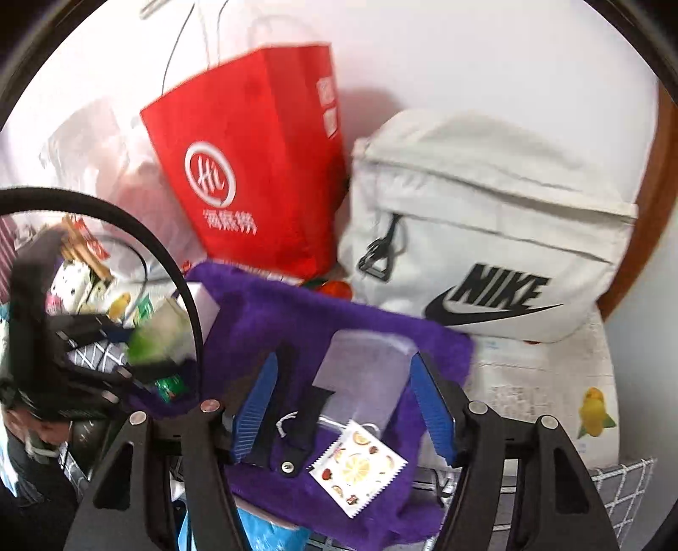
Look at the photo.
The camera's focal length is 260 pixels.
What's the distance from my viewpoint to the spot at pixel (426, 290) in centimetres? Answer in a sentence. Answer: That's 22.7 cm.
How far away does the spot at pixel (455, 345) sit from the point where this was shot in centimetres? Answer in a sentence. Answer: Its depth is about 22.6 cm.
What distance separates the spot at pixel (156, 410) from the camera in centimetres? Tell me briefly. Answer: 21.6 cm, roughly.
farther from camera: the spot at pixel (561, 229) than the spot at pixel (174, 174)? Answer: nope
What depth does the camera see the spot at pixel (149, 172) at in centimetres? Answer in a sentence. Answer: I'd estimate 31.8 cm.
